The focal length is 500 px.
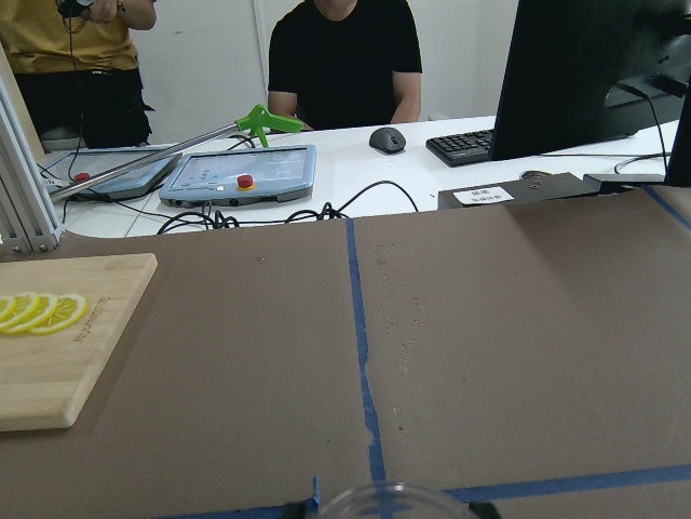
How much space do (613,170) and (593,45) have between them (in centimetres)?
39.7

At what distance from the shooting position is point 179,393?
0.421m

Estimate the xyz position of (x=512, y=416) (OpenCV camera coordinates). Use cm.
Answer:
(12.5, 12.0, 37.8)

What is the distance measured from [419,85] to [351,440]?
1372mm

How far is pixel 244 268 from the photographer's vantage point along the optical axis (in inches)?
22.71

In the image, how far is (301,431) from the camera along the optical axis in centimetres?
37.9

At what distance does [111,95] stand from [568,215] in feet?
4.351

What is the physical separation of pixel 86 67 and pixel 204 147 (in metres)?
0.654

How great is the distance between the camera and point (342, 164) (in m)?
1.091

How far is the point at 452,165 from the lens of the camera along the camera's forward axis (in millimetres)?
1047

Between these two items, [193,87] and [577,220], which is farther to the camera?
[193,87]

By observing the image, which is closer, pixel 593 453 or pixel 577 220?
pixel 593 453

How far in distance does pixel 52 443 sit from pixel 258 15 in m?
2.245

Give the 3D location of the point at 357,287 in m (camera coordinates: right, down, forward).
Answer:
(0.012, 0.031, 0.532)

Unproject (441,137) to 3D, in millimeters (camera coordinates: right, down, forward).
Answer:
(216, -274, 1144)

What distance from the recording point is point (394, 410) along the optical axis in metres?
0.391

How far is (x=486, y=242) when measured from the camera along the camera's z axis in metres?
0.591

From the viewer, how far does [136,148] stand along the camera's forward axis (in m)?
1.164

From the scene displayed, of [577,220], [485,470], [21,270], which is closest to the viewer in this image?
[485,470]

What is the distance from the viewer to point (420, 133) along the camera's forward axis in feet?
4.023

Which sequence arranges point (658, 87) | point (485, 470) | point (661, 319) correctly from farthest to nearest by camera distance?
point (658, 87) > point (661, 319) > point (485, 470)

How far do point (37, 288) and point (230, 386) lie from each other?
27.2cm

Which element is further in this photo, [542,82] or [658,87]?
[658,87]
